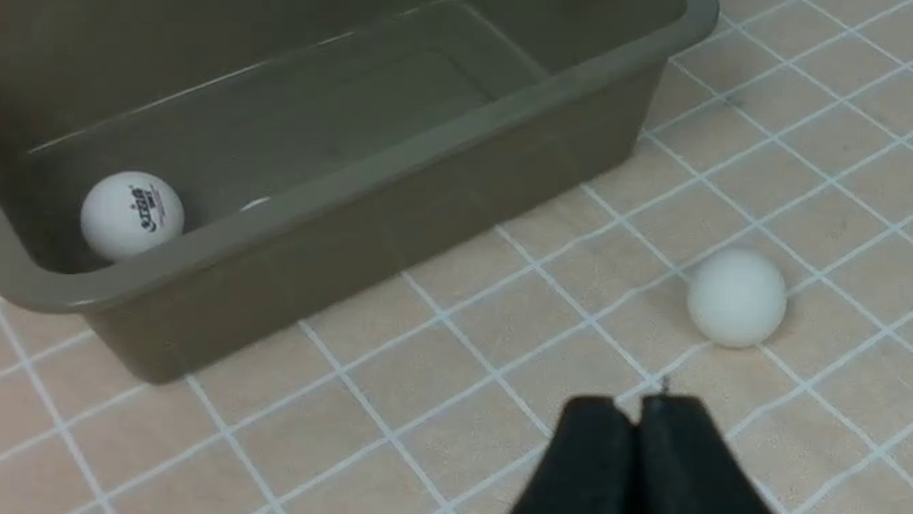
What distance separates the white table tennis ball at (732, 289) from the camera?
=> 0.496 m
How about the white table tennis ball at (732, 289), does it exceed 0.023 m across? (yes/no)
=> Yes
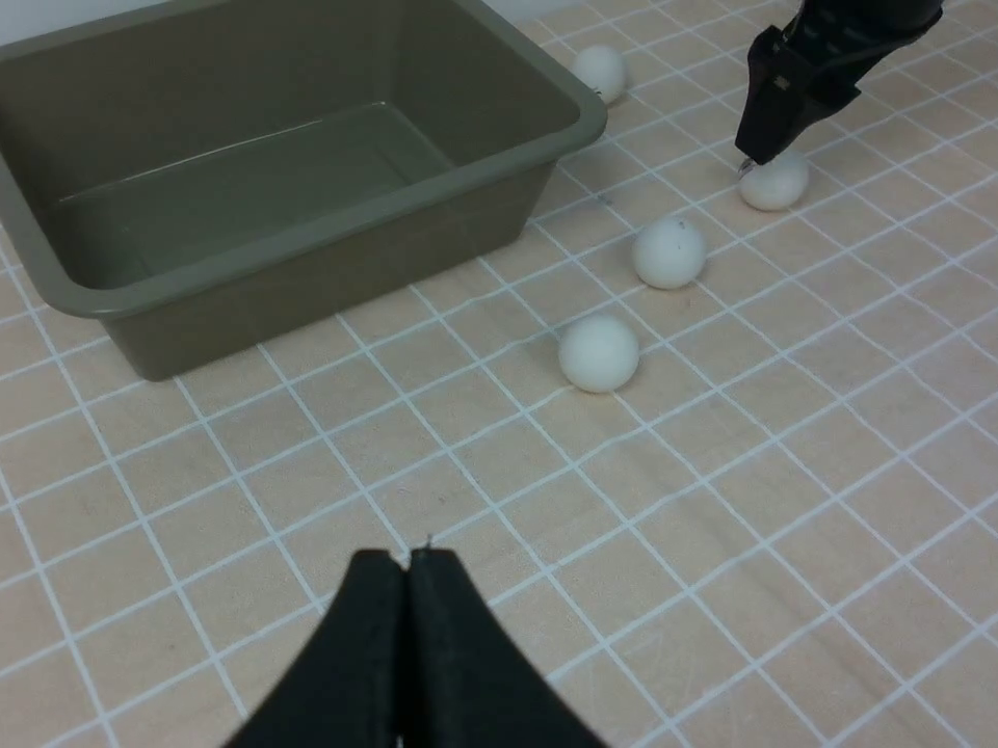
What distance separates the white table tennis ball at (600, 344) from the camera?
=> 0.475 m
